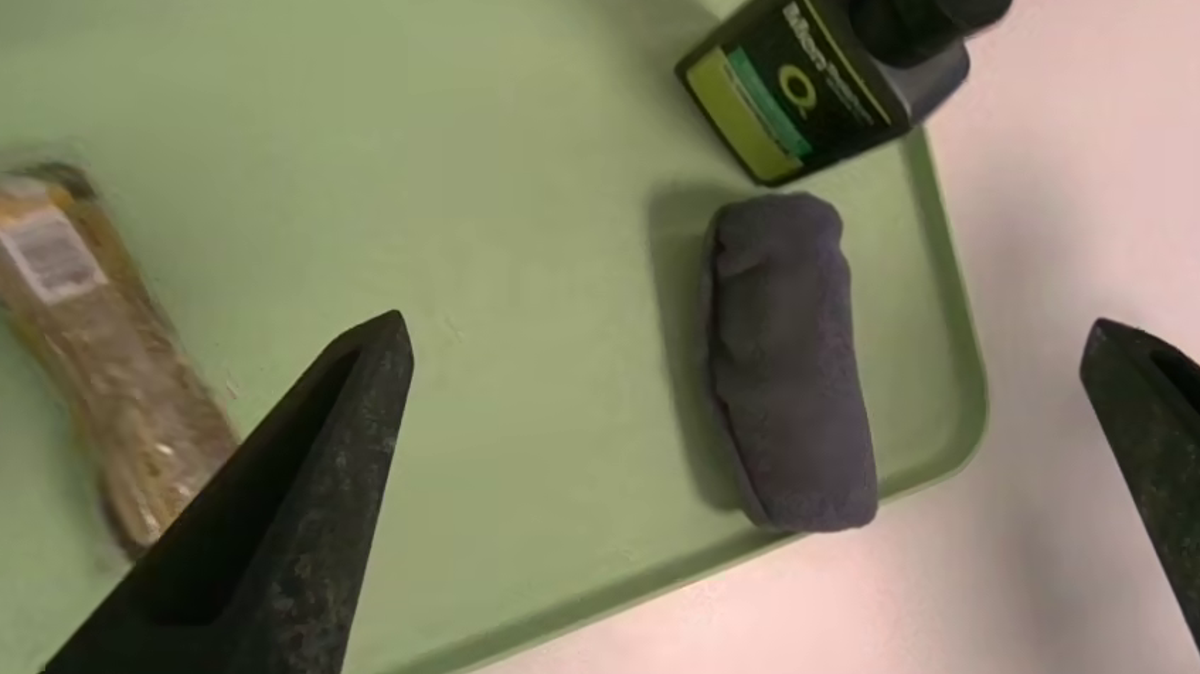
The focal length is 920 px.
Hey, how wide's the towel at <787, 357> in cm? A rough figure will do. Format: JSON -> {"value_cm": 6}
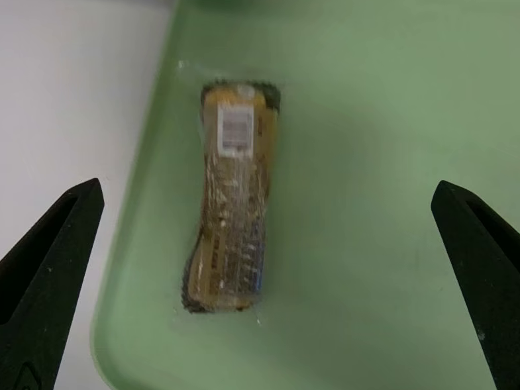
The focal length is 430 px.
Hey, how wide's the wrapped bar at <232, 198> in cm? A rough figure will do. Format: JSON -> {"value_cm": 3}
